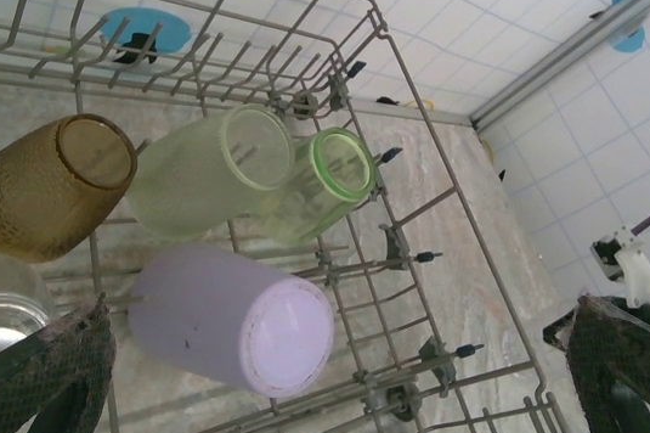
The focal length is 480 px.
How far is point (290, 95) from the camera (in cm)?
55.8
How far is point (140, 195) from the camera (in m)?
0.33
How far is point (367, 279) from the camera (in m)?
0.48
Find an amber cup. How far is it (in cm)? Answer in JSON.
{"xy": [40, 186], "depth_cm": 25.3}
